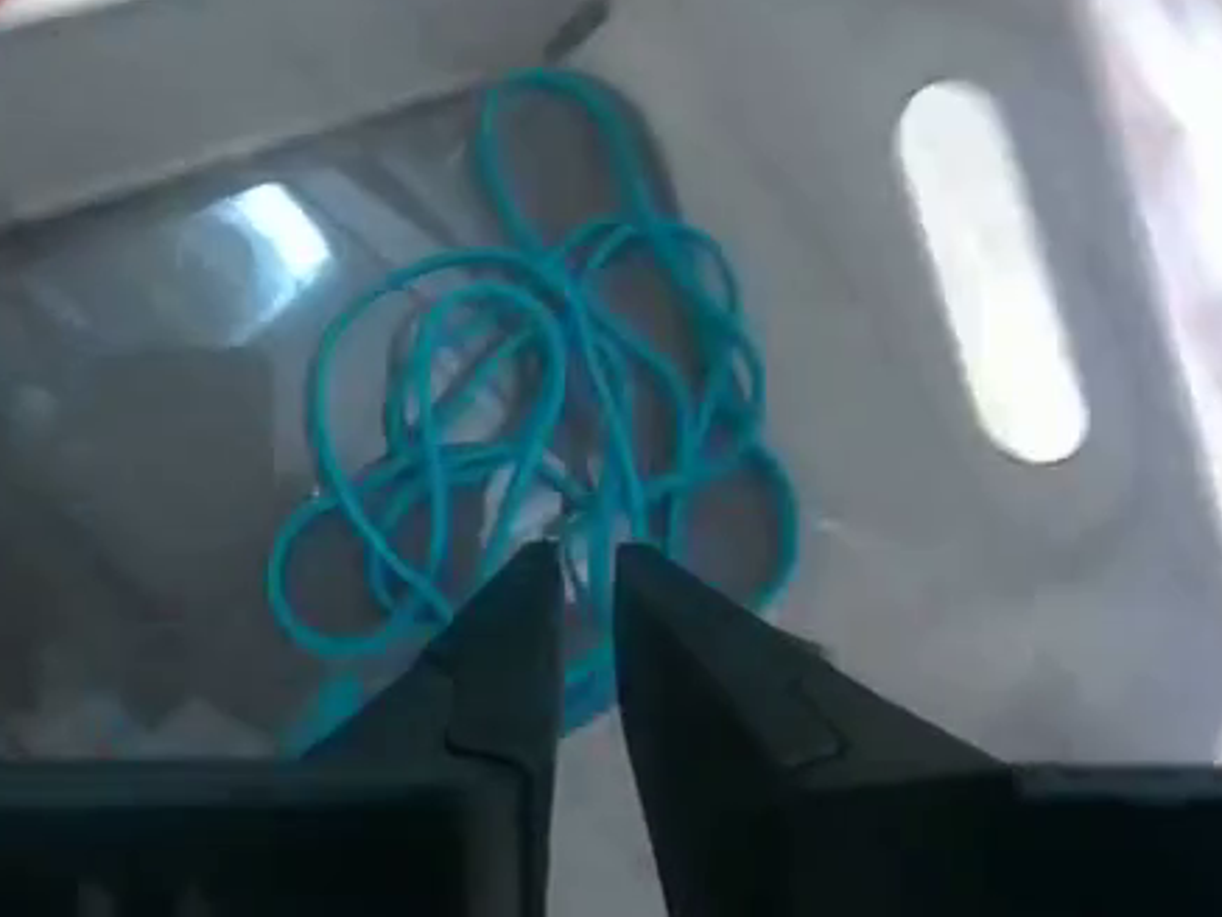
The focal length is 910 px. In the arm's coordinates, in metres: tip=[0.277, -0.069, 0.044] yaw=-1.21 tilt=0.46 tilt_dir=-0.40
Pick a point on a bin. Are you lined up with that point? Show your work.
Bin: pixel (1058, 107)
Where the gripper would land: (454, 512)
Gap right in the image ~ 0.153 m
Gap up in the image ~ 0.091 m
Image right, in the arm's axes = (cos(yaw), sin(yaw)) = (cos(-1.21), sin(-1.21)) = (0.353, -0.936)
Image up, in the arm's axes = (-sin(yaw), cos(yaw)) = (0.936, 0.353)
Move = gap right * image right + gap up * image up = 0.153 * (0.353, -0.936) + 0.091 * (0.936, 0.353) = (0.139, -0.111) m
Target = tip + move = (0.277, -0.069) + (0.139, -0.111) = (0.416, -0.180) m
Length of the move = sqrt(0.139**2 + (-0.111)**2) = 0.178 m
Lined up (within 0.02 m)? 0.178 >= 0.02, so no
